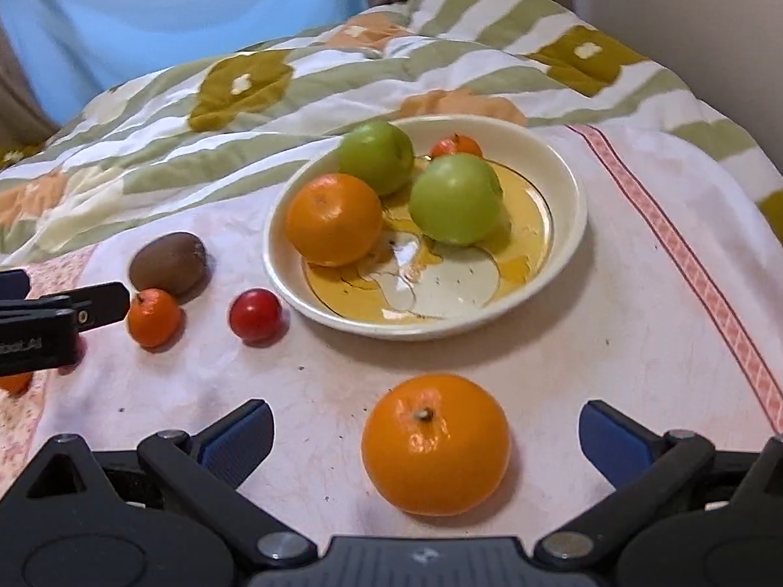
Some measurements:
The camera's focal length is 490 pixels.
**Reading the picture upward from its lower edge, which comes last, the red fruit at (254,314) or the large orange at (435,444)?**
the red fruit

**Would pulling the large orange at (435,444) toward the red fruit at (254,314) mean dragging it to the right in the image?**
no

**Compared with the red fruit at (254,314), is the large orange at (435,444) the object that calls for a narrower grip from the robot hand?**
no

**Which would a vertical shutter slit moving right-to-left across the frame expose first, the large orange at (435,444) or the red fruit at (254,314)?**
the large orange

**Suppose someone insists the large orange at (435,444) is not closer to the camera than the red fruit at (254,314). Are they right or wrong?**
wrong

**If you slide a card upward over the picture from the bottom, which of the large orange at (435,444) or the red fruit at (254,314) disappears later?**
the red fruit

